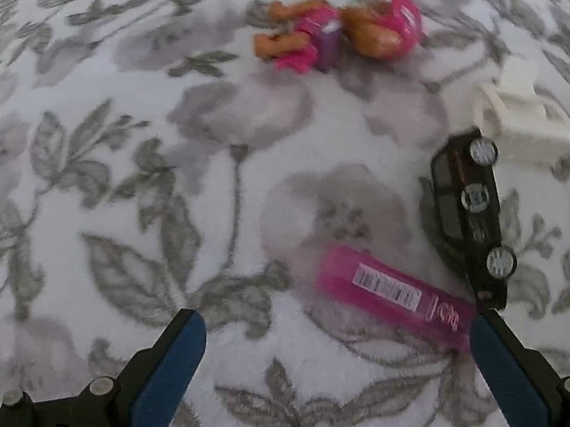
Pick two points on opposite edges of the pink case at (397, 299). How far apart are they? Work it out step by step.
Real size ≈ 2.0 cm
Opposite edges: (387, 323), (409, 276)
Apparent size = √((409 − 387)² + (323 − 276)²) = 52 px
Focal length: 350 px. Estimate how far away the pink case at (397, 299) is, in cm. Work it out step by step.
Distance from the camera = focal length × real size / apparent size = 350 × 2.0 / 52 = 13.5 cm
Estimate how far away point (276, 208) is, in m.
0.14
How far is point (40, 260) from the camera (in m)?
0.12
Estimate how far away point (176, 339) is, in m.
0.09
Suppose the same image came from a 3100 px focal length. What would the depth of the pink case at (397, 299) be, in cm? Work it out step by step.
Distance from the camera = focal length × real size / apparent size = 3100 × 2.0 / 52 = 119.2 cm
